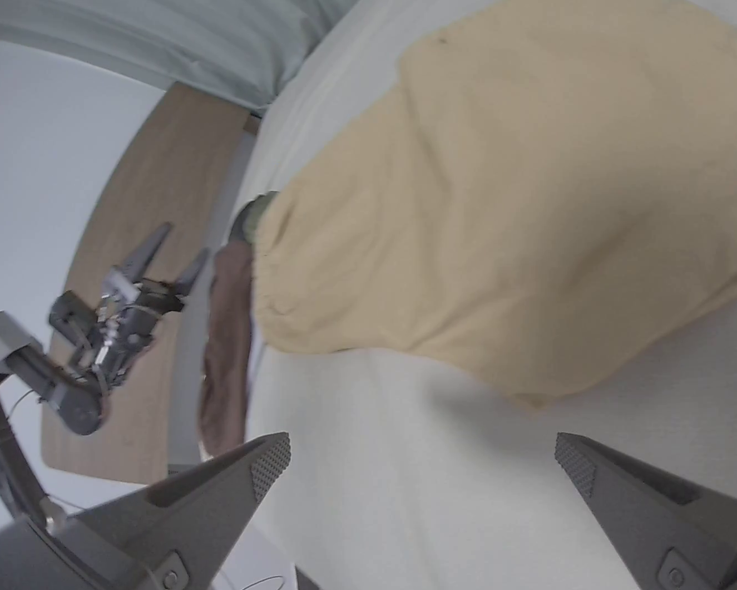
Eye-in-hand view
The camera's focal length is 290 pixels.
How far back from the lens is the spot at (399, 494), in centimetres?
16.1 cm.
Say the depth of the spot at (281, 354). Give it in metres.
0.360 m.
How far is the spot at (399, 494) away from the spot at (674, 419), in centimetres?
15.7 cm.
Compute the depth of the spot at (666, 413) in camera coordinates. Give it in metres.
0.066 m.
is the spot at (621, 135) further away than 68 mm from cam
Yes.
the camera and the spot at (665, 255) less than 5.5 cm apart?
No.
